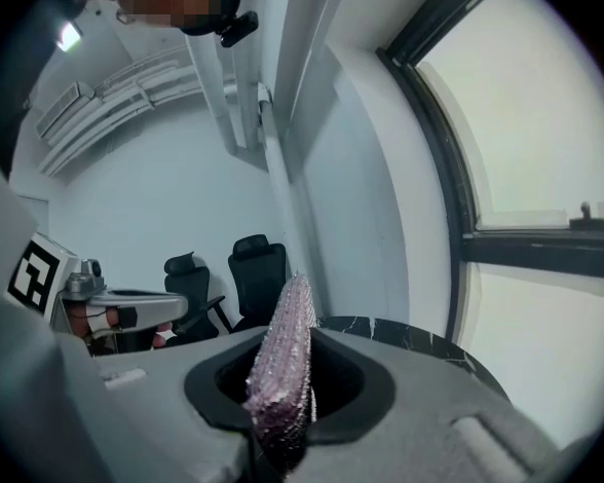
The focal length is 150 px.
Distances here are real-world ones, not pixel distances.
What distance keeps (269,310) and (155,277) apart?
1181 millimetres

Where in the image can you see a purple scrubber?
[284, 361]

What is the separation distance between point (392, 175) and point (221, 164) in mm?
1494

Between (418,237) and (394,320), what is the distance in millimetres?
285

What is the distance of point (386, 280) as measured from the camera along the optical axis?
480 millimetres

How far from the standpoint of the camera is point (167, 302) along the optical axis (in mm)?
116

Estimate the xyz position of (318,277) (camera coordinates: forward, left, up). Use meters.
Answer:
(1.192, -0.135, -0.287)

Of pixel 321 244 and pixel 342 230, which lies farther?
pixel 321 244

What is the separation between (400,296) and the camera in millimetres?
423

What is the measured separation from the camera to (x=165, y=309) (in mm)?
111

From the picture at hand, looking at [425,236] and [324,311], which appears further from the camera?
[324,311]

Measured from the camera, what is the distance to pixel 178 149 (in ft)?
3.877

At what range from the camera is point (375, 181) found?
440mm

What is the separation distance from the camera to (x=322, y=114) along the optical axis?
63.1cm

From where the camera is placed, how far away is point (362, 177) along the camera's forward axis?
1.668 ft

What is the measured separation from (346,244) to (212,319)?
125.4 cm

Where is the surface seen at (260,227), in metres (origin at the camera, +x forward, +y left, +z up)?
(1.384, 0.381, 0.129)
